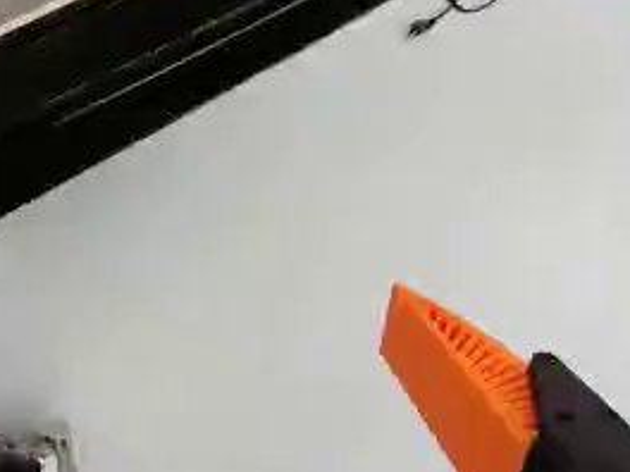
the spot at pixel (332, 361) depth from viewpoint: 3.9 ft
depth reading for the spot at pixel (309, 137): 3.6 ft
range to the spot at pixel (363, 361): 4.0 ft
the spot at pixel (199, 237) → the spot at pixel (363, 361) length: 1.4 ft
the spot at pixel (490, 56) distance from lens: 4.2 ft
the spot at pixel (425, 84) vs the spot at pixel (199, 237) nearer camera: the spot at pixel (199, 237)
